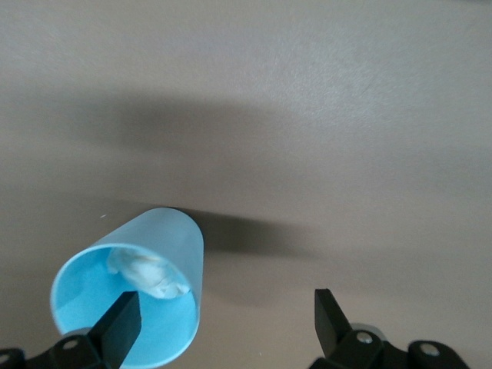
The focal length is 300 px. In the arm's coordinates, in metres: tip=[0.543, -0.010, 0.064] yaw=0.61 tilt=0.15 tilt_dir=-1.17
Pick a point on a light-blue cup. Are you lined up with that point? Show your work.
Light-blue cup: pixel (84, 290)
Where the gripper would land: (235, 241)
Error right in the image ≈ -0.087 m
Error up in the image ≈ -0.004 m
Image right, in the arm's axes = (cos(yaw), sin(yaw)) = (cos(0.61), sin(0.61)) = (0.820, 0.573)
Image up, in the arm's axes = (-sin(yaw), cos(yaw)) = (-0.573, 0.820)
Move = error right × image right + error up × image up = -0.087 × (0.820, 0.573) + (-0.004) × (-0.573, 0.820) = (-0.069, -0.053) m
Target = tip + move = (0.543, -0.010) + (-0.069, -0.053) = (0.474, -0.063) m
Length of the move = √((-0.069)² + (-0.053)²) = 0.087 m
Lined up (within 0.02 m)? 0.087 ≥ 0.02, so no
